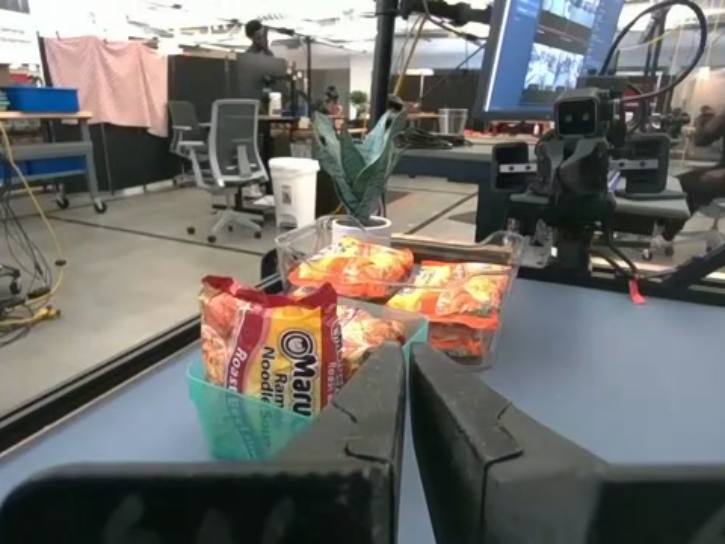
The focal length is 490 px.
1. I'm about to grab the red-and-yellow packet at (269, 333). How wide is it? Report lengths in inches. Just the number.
2.7
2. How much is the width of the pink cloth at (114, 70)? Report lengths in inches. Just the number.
31.9
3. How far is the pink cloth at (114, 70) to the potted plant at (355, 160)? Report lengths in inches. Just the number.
216.6
